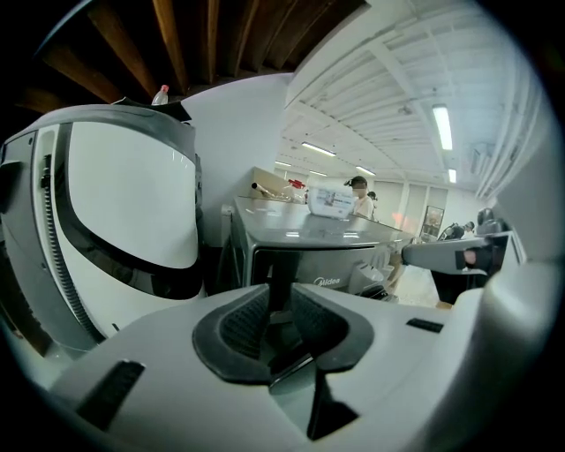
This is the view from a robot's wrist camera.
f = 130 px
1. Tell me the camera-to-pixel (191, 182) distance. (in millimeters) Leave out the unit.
317
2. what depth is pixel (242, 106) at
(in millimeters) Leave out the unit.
1115
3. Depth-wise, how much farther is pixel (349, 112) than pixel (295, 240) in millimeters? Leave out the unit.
1671
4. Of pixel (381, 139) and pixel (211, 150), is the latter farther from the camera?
nope
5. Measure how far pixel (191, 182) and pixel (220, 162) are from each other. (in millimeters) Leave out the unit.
1107
